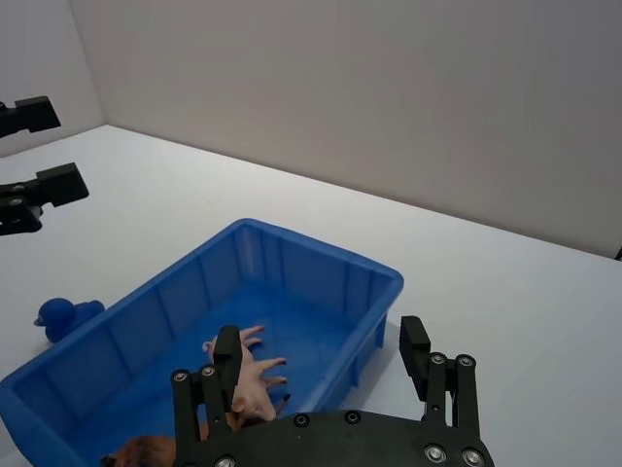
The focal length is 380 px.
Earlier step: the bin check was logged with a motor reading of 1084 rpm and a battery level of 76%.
[request] Between pixel column 528, row 324 and the spot @ column 146, row 451, what's closest to the camera? Tell me briefly.
[reply] The spot @ column 146, row 451, I think.
[request] What is the direct line distance between the spot @ column 146, row 451 and the pig @ column 248, row 377? Tell me briefly.
[reply] Approximately 76 mm.
[request] Estimate, in the real 3D scene, the distance from pixel column 591, row 204 to pixel column 435, row 270. Answer in a sentence.
[reply] I get 192 mm.
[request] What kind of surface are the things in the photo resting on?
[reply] They are on a plain white tabletop with a pale wall behind it.
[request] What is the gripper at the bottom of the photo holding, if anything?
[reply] Nothing
[request] please estimate depth for pixel column 591, row 204
Answer in a sentence.
[reply] Its depth is about 427 mm.
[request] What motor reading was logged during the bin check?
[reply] 1084 rpm
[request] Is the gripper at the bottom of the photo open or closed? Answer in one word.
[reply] Open
